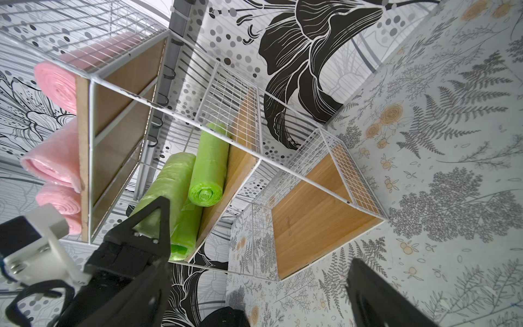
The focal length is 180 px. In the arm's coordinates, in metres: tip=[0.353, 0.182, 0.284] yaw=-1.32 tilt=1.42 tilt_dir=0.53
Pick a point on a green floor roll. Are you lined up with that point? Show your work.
Green floor roll: at (206, 190)
Going straight down, the gripper lands at: (485, 317)
Gap right in the image ~ -0.115 m
Gap up in the image ~ 0.117 m
Image right, in the arm's axes = (cos(yaw), sin(yaw)) = (cos(-1.32), sin(-1.32)) = (0.248, -0.969)
Image up, in the arm's axes = (-sin(yaw), cos(yaw)) = (0.969, 0.248)
Move = gap right * image right + gap up * image up = -0.115 * (0.248, -0.969) + 0.117 * (0.969, 0.248) = (0.085, 0.140) m
Target = tip + move = (0.353, 0.182) + (0.085, 0.140) = (0.438, 0.322) m
Distance to move = sqrt(0.085**2 + 0.140**2) = 0.164 m
Lined up (within 0.02 m)? 0.164 >= 0.02, so no
